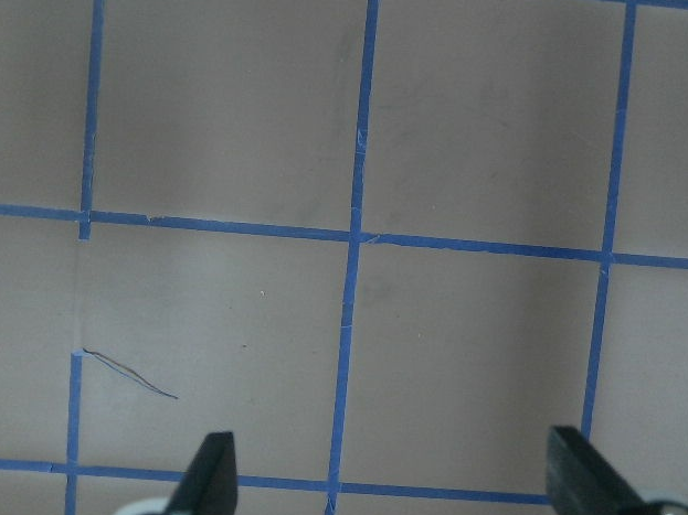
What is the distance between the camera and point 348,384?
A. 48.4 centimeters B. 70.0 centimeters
A. 48.4 centimeters

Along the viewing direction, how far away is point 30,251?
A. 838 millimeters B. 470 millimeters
B. 470 millimeters

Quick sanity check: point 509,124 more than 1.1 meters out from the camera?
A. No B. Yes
A. No

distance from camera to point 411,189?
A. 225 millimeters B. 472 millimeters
B. 472 millimeters

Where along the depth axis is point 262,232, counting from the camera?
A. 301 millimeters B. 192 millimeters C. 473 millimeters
C. 473 millimeters

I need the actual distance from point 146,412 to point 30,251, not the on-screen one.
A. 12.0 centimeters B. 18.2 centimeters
B. 18.2 centimeters

